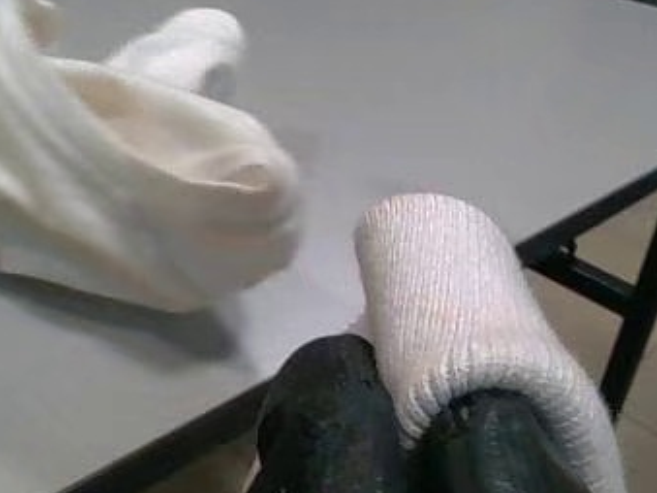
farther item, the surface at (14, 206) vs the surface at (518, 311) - The surface at (14, 206)
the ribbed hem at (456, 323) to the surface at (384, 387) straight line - 1.0 centimetres
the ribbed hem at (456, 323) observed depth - 7.8 centimetres
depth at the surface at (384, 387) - 7.8 centimetres
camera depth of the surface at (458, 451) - 6.6 centimetres
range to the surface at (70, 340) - 24.6 centimetres
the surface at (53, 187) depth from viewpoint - 24.6 centimetres
